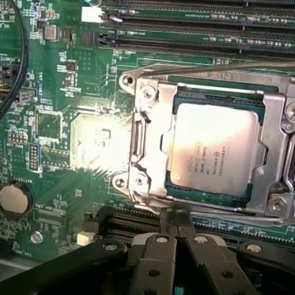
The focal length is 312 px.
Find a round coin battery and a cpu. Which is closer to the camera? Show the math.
Round coin battery: pixel (16, 197), depth ≈ 18.7 cm
Cpu: pixel (213, 153), depth ≈ 15.1 cm
Depths: 15.1 < 18.7
Closer to the camera: cpu
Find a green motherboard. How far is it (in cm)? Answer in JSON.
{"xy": [46, 124], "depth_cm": 17.8}
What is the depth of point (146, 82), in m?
0.154
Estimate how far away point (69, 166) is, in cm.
18.0
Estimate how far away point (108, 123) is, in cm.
16.9
